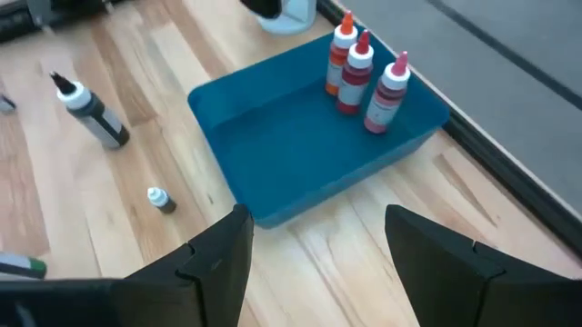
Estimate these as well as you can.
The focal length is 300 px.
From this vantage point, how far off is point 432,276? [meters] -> about 0.077 m
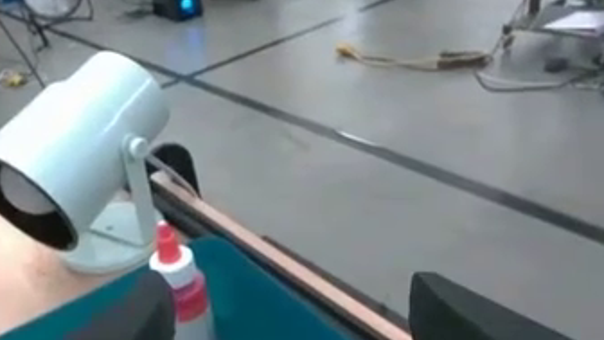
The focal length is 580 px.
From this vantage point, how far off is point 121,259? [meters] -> about 0.503 m
